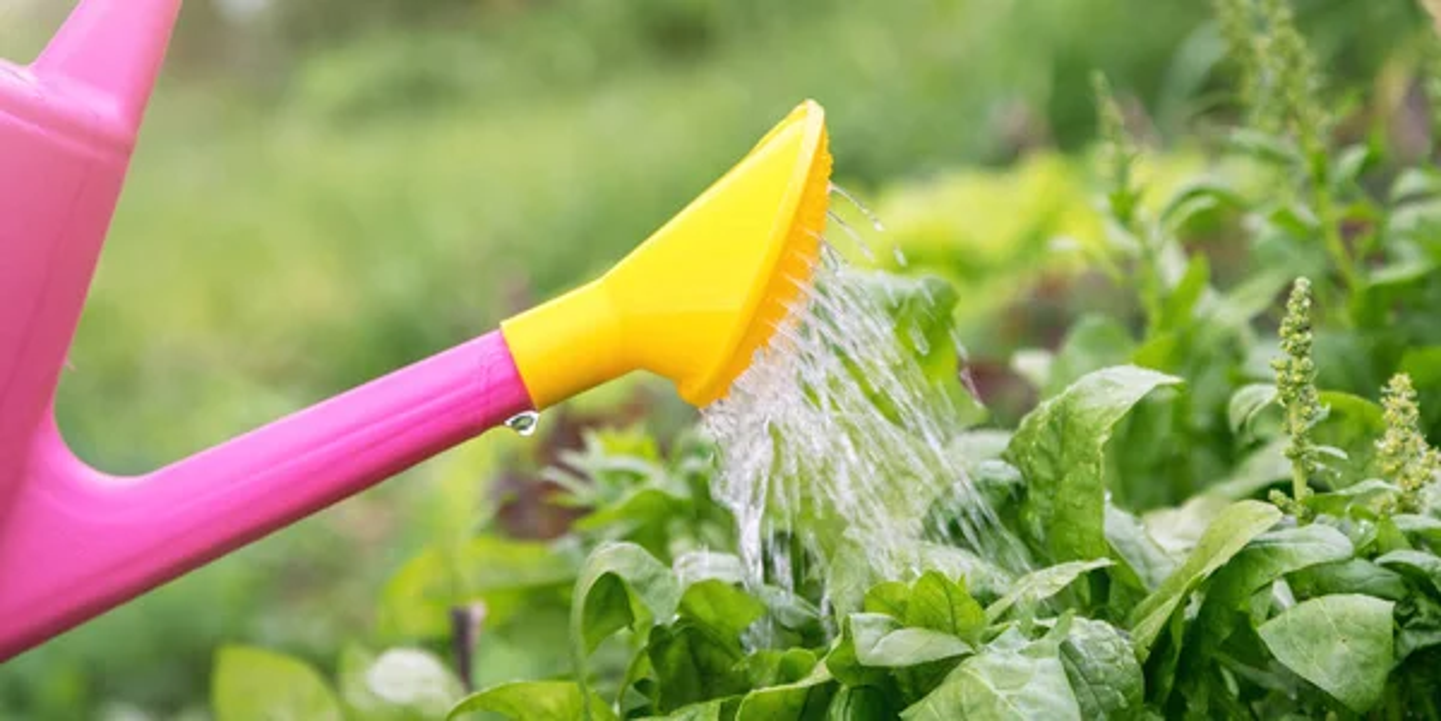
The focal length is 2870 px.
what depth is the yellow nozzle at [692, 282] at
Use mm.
Roughly 804 millimetres.
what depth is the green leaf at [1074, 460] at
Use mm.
Roughly 842 millimetres.
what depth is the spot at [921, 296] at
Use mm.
Roughly 920 millimetres.
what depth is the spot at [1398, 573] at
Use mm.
Roughly 798 millimetres.
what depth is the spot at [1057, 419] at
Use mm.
Roughly 854 millimetres.
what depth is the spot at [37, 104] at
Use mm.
Roughly 784 millimetres.
